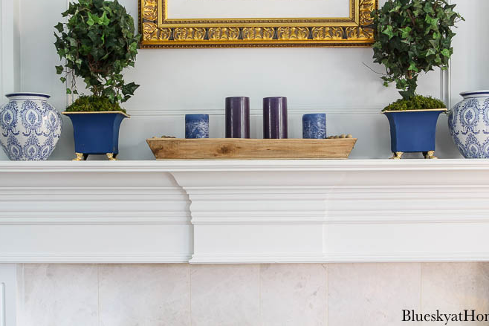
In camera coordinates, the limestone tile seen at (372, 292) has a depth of 203 cm.
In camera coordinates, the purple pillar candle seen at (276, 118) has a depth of 189 cm.
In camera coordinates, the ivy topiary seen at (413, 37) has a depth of 189 cm.
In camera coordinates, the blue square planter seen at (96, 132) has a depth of 189 cm.
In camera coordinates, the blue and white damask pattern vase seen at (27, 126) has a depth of 182 cm.
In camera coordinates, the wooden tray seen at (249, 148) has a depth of 183 cm.
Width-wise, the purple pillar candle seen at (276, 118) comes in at 8 cm.
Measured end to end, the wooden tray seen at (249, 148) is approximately 63 cm.
